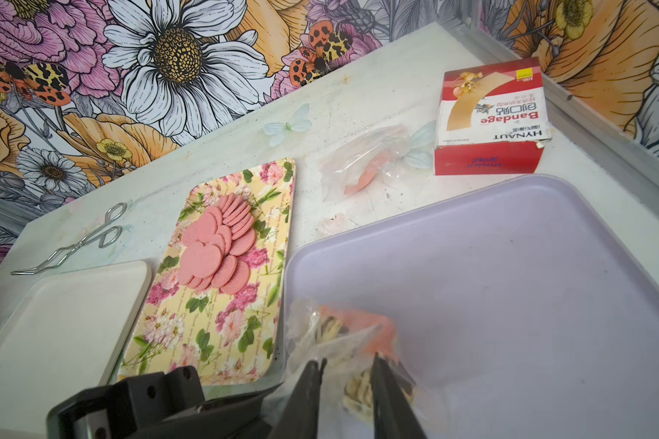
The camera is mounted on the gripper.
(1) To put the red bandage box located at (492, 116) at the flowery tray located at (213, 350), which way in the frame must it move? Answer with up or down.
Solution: Down.
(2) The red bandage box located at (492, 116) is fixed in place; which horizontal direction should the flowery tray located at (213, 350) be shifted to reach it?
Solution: Right.
